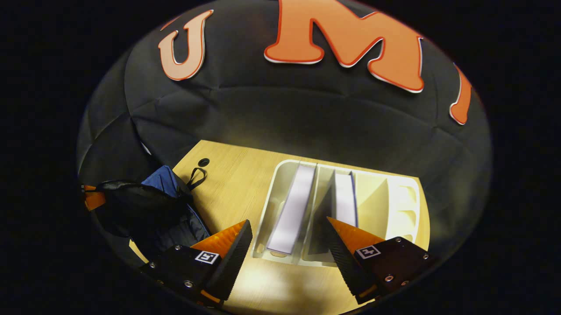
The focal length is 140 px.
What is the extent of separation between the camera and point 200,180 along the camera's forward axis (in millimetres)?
474

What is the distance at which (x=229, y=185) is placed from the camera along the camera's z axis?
1.518ft

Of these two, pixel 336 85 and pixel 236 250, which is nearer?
pixel 236 250

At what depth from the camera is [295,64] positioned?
0.233 m

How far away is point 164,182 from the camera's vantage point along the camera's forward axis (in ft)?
1.024

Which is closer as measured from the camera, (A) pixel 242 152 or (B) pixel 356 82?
(B) pixel 356 82

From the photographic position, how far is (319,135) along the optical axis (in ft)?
1.365

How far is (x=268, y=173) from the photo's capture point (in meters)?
0.503

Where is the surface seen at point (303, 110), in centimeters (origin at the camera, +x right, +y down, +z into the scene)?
(5.7, -15.3, 34.8)

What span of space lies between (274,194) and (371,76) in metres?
0.372

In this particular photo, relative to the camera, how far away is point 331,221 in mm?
133

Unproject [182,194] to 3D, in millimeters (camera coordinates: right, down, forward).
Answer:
(-283, 108, 319)

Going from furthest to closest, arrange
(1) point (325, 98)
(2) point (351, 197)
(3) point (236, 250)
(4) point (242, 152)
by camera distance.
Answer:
(4) point (242, 152) > (1) point (325, 98) > (2) point (351, 197) > (3) point (236, 250)

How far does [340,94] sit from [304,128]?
0.536ft

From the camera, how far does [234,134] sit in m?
0.532

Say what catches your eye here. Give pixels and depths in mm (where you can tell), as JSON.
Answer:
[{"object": "white bookshelf", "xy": [407, 197]}, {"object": "book", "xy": [292, 208], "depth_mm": 195}]

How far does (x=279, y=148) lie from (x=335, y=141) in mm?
219

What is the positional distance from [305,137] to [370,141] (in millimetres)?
212
